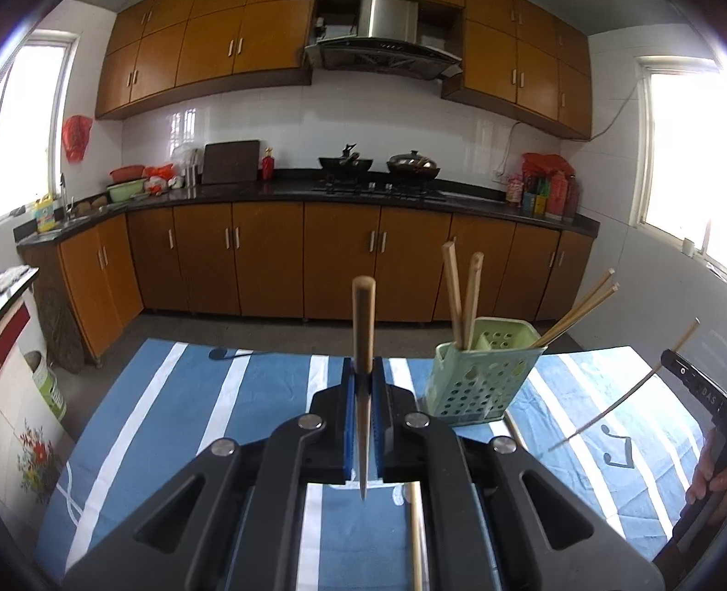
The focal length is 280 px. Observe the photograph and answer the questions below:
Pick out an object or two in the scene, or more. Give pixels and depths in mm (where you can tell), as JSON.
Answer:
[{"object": "pale green perforated utensil holder", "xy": [479, 379], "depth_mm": 297}, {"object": "thin chopstick", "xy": [620, 401]}, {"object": "loose chopstick", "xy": [415, 540]}, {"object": "wooden chopstick", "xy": [364, 315]}]

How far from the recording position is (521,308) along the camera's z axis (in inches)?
64.40

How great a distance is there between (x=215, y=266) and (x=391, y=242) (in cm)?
93.8

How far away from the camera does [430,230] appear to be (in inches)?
53.96

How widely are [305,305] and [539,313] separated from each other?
1532 mm

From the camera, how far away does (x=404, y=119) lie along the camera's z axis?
1573 millimetres

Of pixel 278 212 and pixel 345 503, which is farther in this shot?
pixel 278 212

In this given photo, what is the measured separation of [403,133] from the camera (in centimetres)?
161.7

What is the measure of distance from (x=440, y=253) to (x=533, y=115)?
3.876 ft

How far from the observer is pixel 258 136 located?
5.088 ft

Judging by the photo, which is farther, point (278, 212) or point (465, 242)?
point (465, 242)

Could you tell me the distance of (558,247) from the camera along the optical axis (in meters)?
1.441

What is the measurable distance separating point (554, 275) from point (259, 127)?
2.154 m

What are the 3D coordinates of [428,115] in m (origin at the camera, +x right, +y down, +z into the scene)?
(0.433, -1.194, 1.564)

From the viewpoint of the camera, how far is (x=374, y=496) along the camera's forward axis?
24.8cm

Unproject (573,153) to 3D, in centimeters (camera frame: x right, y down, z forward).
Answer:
(161.6, -109.9, 151.5)

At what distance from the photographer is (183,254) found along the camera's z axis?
1316 mm

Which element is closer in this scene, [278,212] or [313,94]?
[278,212]
